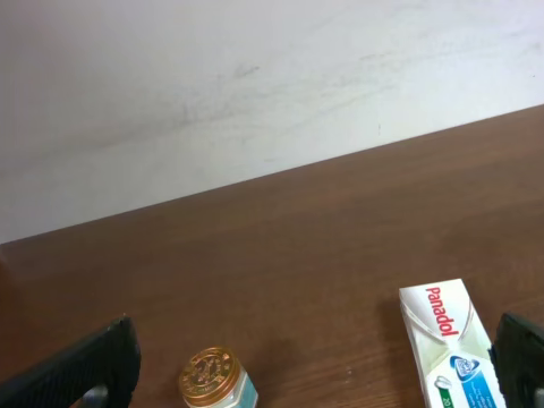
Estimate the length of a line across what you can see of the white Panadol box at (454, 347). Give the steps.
Physical size ≈ 4.9 cm
Endpoints: (415, 357), (487, 339)
Size in the image = √((487 − 415)² + (357 − 339)²) = 74 px
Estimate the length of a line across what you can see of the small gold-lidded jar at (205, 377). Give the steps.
Physical size ≈ 4.4 cm
Endpoints: (179, 377), (247, 377)
Size in the image = 247 − 179 = 68 px
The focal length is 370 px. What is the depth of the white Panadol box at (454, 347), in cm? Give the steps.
Distance = focal length × physical size / size in the image = 370 × 4.9 / 74 = 24.5 cm
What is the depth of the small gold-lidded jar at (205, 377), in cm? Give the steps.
Distance = focal length × physical size / size in the image = 370 × 4.4 / 68 = 23.9 cm
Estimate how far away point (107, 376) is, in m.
0.08
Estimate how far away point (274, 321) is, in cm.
34.0
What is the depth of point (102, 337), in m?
0.08
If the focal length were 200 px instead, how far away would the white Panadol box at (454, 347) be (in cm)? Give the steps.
Distance = focal length × physical size / size in the image = 200 × 4.9 / 74 = 13.2 cm
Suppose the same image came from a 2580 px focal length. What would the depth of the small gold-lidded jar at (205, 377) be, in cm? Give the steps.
Distance = focal length × physical size / size in the image = 2580 × 4.4 / 68 = 166.9 cm
